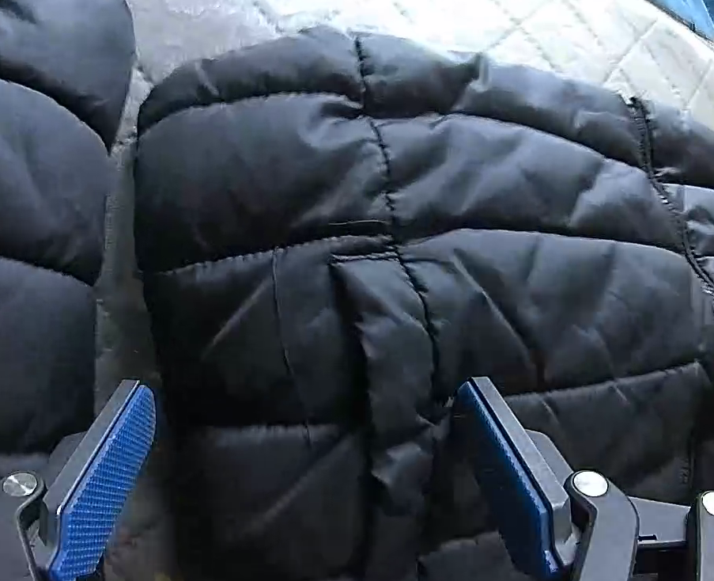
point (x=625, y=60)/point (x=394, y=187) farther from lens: Point (x=625, y=60).
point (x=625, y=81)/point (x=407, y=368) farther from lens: Point (x=625, y=81).
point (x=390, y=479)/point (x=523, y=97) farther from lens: Point (x=523, y=97).
